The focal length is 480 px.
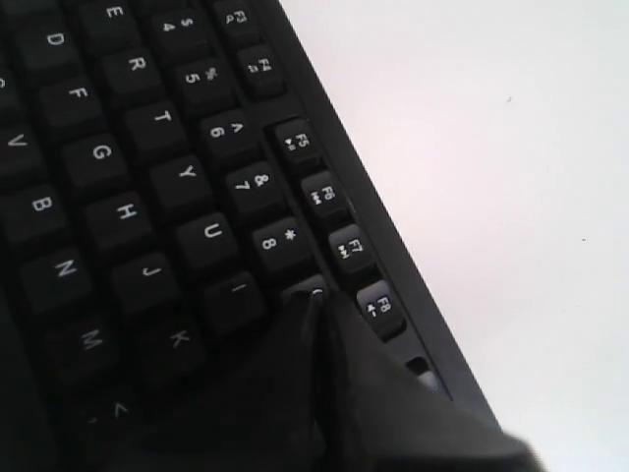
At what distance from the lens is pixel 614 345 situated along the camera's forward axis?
193 millimetres

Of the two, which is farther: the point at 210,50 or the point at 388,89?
the point at 388,89

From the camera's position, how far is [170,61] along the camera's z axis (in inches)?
6.06

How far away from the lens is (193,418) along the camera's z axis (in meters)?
0.061

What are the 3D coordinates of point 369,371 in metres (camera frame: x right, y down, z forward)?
(0.009, 0.025, 0.079)

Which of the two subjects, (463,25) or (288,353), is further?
(463,25)

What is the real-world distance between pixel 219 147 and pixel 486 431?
0.111 m

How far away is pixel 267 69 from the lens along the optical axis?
6.32 inches

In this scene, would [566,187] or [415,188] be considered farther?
[566,187]

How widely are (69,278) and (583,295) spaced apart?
0.610 ft

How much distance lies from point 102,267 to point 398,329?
0.281 feet

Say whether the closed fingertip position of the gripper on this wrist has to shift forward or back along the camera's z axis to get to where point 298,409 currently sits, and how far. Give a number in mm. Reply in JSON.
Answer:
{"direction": "back", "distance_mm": 55}

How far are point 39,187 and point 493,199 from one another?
0.162 meters

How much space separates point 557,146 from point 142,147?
0.581ft

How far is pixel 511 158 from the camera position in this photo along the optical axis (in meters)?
0.209

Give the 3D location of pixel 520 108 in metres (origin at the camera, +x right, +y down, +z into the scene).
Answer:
(0.093, -0.048, 0.219)

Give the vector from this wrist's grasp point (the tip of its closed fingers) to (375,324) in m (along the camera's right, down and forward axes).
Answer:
(0.017, -0.002, 0.022)

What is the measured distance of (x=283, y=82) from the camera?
0.531ft

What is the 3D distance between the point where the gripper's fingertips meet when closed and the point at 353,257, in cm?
3.6

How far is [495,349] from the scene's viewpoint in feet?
0.586

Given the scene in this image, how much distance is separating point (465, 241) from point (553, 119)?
3.19 inches

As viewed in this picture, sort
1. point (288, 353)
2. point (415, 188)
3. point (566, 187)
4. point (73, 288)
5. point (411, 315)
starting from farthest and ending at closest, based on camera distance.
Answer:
1. point (566, 187)
2. point (415, 188)
3. point (411, 315)
4. point (73, 288)
5. point (288, 353)

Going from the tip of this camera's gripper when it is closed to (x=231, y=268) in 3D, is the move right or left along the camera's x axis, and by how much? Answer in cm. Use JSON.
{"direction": "left", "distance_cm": 2.5}

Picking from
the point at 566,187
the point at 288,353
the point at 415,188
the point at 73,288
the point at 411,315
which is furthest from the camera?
the point at 566,187

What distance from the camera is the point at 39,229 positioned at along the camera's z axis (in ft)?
0.420

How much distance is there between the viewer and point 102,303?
127 millimetres

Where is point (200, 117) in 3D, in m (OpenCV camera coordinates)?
(-0.035, -0.031, 0.151)
